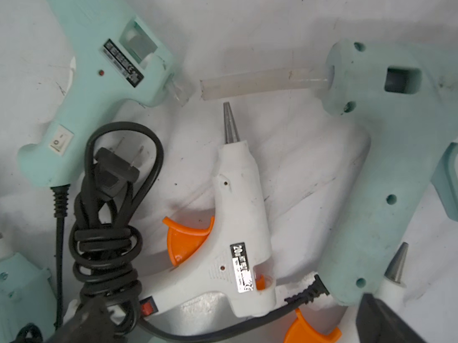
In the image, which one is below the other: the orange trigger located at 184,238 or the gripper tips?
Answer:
the gripper tips
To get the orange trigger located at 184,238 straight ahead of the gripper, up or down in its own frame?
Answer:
down
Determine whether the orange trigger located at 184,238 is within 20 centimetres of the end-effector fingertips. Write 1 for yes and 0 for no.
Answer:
1
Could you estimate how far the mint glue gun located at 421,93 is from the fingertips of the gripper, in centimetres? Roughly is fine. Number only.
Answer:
13
